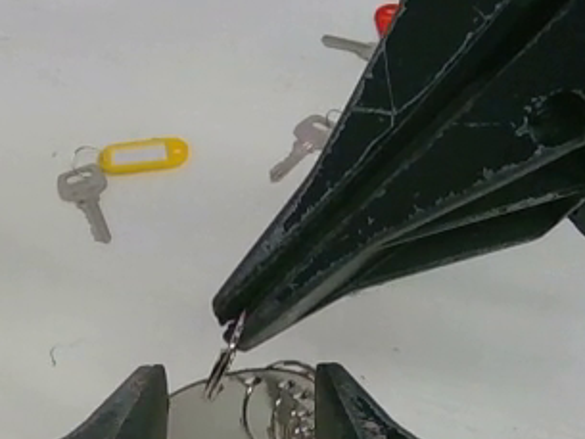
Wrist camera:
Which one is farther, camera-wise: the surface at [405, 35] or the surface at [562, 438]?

the surface at [562, 438]

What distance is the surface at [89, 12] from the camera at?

18.9 in

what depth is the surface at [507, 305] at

13.6 in

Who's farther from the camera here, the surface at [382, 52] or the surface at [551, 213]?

the surface at [551, 213]

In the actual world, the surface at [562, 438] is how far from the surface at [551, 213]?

6.8 in

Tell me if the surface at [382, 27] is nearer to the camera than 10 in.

no

